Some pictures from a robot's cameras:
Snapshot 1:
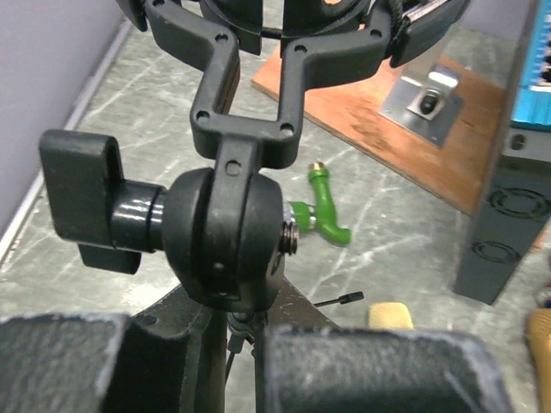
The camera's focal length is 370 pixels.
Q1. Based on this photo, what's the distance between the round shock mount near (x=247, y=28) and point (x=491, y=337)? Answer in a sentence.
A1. The 3D distance between the round shock mount near (x=247, y=28) and point (x=491, y=337) comes to 466 mm.

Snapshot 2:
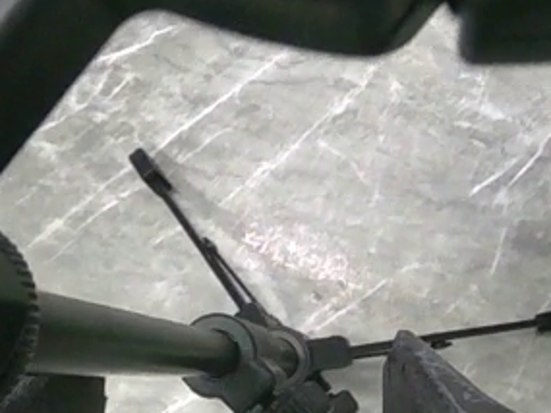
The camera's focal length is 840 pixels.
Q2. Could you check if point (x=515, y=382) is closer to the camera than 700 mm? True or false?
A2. True.

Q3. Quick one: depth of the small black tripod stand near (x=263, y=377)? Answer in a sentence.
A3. The distance between the lens and the small black tripod stand near (x=263, y=377) is 189 mm.

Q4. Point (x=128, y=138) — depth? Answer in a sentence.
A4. Looking through the camera, point (x=128, y=138) is about 373 mm away.

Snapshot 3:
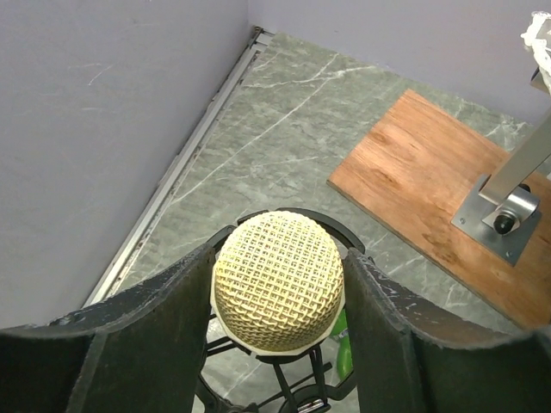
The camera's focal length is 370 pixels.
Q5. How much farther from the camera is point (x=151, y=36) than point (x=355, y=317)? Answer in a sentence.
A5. The distance from the camera to point (x=151, y=36) minus the distance to point (x=355, y=317) comes out to 309 mm.

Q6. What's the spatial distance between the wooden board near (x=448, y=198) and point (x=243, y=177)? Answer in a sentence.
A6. distance from the wooden board near (x=448, y=198) to point (x=243, y=177) is roughly 294 mm

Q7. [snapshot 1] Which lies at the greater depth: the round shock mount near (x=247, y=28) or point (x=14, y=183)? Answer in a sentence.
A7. Checking the round shock mount near (x=247, y=28) against point (x=14, y=183), the farther from the camera turns out to be point (x=14, y=183).

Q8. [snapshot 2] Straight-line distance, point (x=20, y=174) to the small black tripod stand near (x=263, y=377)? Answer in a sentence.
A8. A string stretched from point (x=20, y=174) to the small black tripod stand near (x=263, y=377) would measure 226 mm.

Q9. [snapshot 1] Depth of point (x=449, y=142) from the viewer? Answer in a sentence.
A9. The distance from the camera to point (x=449, y=142) is 522 mm.

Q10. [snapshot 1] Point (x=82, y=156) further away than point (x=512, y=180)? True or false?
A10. False.

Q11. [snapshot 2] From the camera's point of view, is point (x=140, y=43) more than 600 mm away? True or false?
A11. False.

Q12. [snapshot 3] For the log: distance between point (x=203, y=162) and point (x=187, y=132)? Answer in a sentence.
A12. A straight line from point (x=203, y=162) to point (x=187, y=132) would be 73 mm long.

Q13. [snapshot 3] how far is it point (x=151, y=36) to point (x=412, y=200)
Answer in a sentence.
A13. The direct distance between point (x=151, y=36) and point (x=412, y=200) works out to 389 mm.

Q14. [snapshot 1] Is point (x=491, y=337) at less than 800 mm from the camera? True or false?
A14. True.

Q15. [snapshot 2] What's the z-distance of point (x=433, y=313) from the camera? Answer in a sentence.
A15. The distance from the camera to point (x=433, y=313) is 336 mm.

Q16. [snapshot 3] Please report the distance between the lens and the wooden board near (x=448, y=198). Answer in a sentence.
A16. From the look of it, the wooden board near (x=448, y=198) is 516 mm from the camera.

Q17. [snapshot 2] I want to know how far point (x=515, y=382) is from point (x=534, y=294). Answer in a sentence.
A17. distance from point (x=515, y=382) to point (x=534, y=294) is roughly 36 mm

